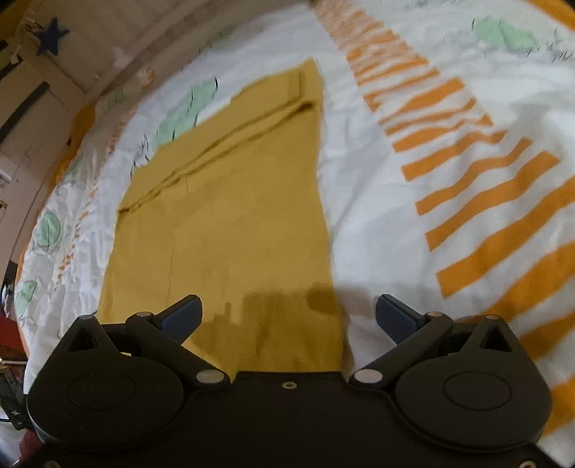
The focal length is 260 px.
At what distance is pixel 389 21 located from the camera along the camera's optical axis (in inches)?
13.29

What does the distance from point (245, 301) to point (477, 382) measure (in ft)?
0.605

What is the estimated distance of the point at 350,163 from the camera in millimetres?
229

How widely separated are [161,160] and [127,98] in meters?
0.914

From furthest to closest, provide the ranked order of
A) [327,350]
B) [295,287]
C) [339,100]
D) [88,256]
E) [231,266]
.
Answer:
[88,256] > [339,100] > [231,266] > [295,287] > [327,350]

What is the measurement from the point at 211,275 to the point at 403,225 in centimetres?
17.3

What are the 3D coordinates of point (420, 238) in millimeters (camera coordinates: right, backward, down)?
(86, -165, 2)

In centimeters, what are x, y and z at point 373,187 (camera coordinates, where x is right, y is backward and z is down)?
(6.6, -20.4, -3.8)

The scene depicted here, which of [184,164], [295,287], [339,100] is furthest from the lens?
[184,164]

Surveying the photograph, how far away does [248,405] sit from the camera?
1.90 inches

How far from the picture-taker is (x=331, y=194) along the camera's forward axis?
0.222 meters

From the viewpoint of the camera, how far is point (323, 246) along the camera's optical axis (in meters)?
0.199

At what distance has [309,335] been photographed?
17.0 cm

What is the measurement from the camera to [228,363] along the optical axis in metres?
0.189

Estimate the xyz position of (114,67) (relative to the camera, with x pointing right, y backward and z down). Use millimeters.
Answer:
(-918, -972, -872)

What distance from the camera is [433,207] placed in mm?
169

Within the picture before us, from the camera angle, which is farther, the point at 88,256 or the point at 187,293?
the point at 88,256

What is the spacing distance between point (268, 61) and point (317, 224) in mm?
411

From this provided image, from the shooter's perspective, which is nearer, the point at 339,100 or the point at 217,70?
the point at 339,100

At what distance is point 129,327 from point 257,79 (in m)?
0.471

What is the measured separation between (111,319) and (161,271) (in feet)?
0.434

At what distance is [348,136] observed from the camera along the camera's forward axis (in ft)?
0.821

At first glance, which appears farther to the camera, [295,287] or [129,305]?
[129,305]
